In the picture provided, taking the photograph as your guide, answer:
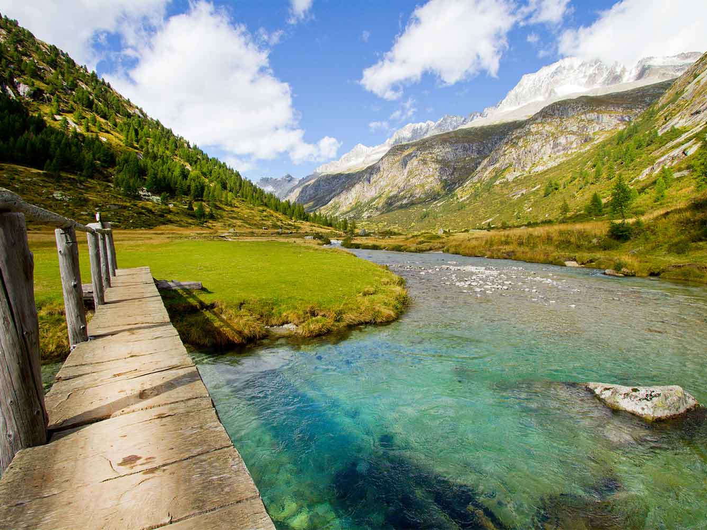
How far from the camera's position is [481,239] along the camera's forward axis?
71.3m

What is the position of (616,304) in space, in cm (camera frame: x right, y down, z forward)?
(1921, 289, 2291)

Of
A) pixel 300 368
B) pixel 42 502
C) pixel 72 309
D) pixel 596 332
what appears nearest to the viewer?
pixel 42 502

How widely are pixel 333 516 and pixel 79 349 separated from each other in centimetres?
696

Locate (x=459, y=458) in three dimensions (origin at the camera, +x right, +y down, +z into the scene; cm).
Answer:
(293, 530, 874)

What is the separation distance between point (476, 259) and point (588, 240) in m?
17.8

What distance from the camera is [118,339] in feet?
26.8

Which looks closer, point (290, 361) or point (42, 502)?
point (42, 502)

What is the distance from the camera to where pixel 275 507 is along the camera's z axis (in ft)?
24.4

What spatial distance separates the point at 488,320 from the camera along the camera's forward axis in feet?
65.5

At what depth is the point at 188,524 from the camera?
9.91 ft

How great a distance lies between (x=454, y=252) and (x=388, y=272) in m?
40.2

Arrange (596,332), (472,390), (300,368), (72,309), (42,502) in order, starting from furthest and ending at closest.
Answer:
(596,332), (300,368), (472,390), (72,309), (42,502)

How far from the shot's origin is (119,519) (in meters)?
3.12

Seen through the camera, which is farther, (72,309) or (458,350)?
(458,350)

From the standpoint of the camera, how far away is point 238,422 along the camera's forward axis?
34.3 ft

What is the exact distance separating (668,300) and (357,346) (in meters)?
24.1

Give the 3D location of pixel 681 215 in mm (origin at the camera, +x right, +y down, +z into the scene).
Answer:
(44908, -6691, 42642)

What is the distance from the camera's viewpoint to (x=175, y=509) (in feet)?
10.5

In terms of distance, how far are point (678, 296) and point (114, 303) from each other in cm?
3575

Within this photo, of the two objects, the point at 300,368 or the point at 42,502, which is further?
the point at 300,368

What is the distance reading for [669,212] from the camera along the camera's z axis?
4569 cm

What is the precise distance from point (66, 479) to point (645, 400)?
1406 centimetres
